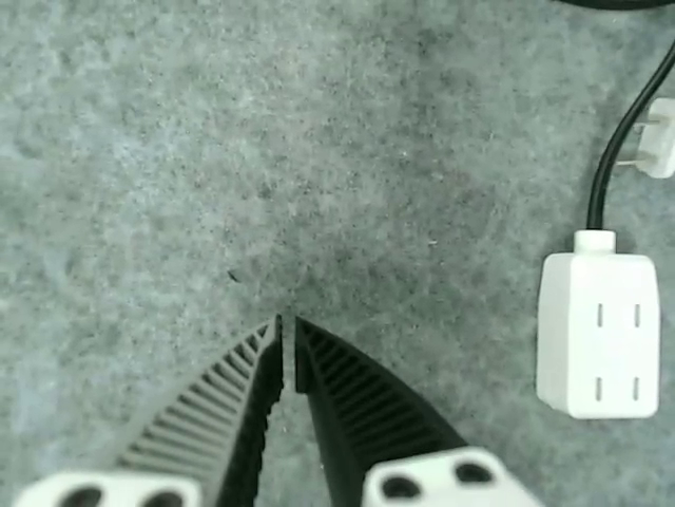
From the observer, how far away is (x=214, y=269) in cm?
14.4

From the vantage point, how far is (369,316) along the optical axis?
150 millimetres

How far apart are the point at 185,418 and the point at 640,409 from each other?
131 mm

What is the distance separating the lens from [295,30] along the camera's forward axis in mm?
148

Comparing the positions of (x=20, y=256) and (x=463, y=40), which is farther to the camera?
(x=463, y=40)

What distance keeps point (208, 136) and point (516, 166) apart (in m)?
0.100

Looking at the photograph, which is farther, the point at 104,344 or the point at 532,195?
the point at 532,195

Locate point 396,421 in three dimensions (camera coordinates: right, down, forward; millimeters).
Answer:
(11, 31, 88)

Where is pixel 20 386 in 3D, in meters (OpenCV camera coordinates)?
(-0.089, 0.037, 0.135)

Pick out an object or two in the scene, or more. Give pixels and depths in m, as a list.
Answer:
- white outlet socket [598,333]: 0.141 m

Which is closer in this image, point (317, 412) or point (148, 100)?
point (317, 412)

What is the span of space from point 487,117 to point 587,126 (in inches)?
1.43

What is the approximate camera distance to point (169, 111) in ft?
0.467

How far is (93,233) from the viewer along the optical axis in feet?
0.455

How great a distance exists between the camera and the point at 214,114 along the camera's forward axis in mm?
144

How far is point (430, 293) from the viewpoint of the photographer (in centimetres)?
15.4

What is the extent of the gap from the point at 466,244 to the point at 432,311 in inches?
0.96

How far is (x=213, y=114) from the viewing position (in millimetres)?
144
